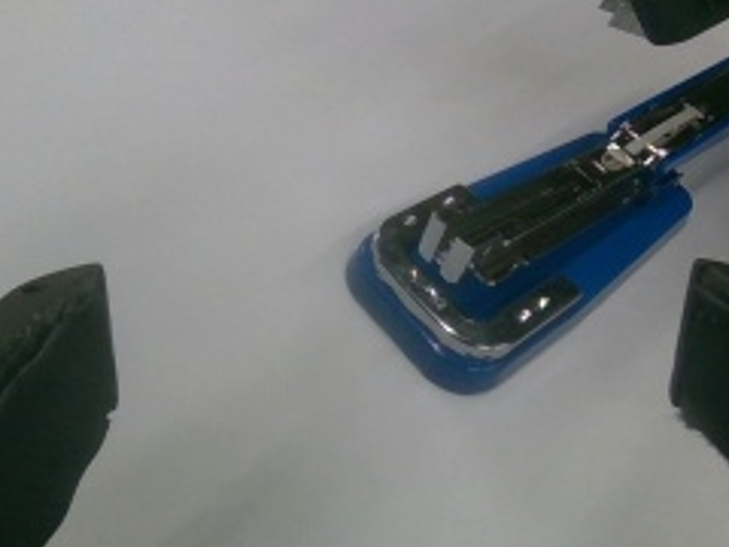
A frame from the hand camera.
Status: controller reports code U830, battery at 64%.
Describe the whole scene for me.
A blue stapler with dark and shiny metal parts lies opened out on a plain pale surface, running off the right edge of the view. Dark gripper parts show at the left and right edges, and another dark object pokes in at the top right.
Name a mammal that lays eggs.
The echidna is a mammal that lays eggs.
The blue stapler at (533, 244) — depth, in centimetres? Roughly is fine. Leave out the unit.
19
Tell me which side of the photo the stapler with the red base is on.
The stapler is on the right side, but its base is blue, not red.
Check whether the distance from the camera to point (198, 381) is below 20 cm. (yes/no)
yes
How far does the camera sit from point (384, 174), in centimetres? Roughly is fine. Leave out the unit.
24
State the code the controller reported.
U830
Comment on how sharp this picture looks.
The picture is rather soft and grainy, with fine details a little blurred.
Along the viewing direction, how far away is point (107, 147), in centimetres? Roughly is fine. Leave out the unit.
22
